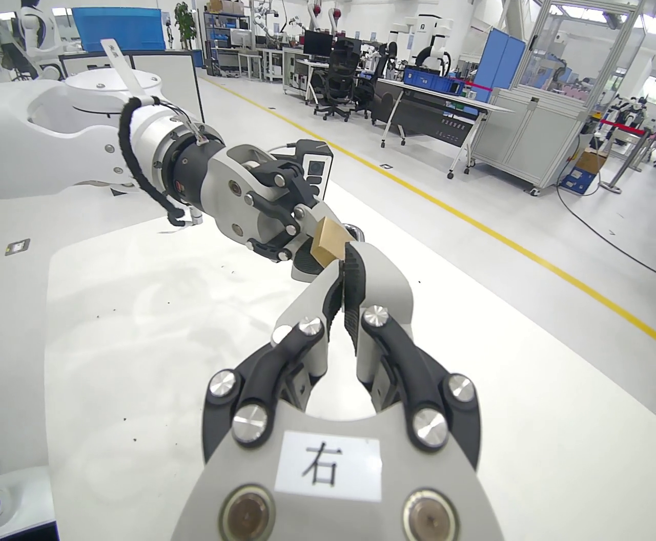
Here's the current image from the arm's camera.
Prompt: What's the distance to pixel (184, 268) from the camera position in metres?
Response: About 0.40 m

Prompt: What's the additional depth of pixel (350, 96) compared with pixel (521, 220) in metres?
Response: About 1.96 m

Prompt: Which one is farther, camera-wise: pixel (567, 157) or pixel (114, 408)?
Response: Pixel (567, 157)

